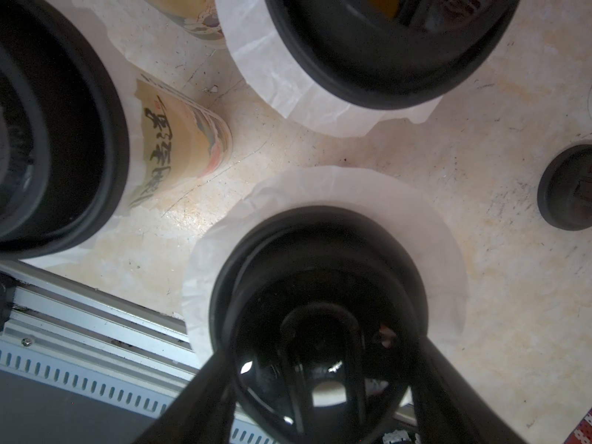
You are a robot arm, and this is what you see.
<question>What's the distance from my viewpoint to the point at (156, 168)? No need to be exact.</question>
<answer>The camera is 130 millimeters from the point at (156, 168).</answer>
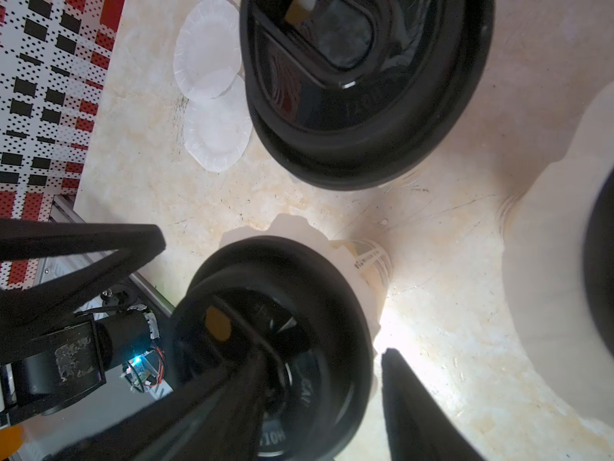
<question>What's the distance from my viewpoint to the black lid seen at (322, 271)? No need to be exact.</question>
<answer>The camera is 93 millimeters from the black lid seen at (322, 271).</answer>
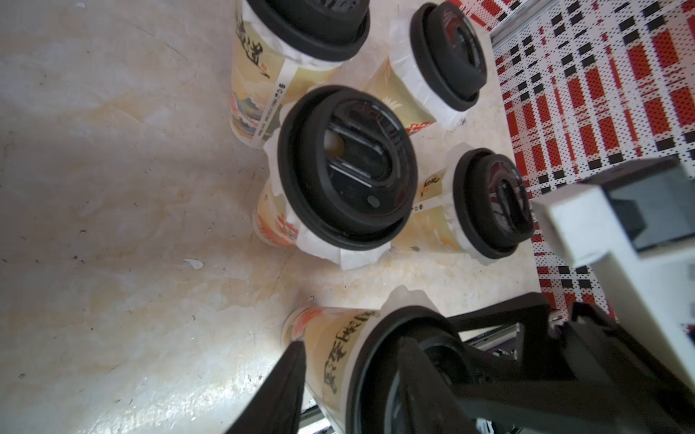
<question>What's the distance from my viewpoint to the bench seen at (112, 188)? No need to be exact.</question>
<answer>The camera is 215 millimeters from the bench seen at (112, 188).</answer>
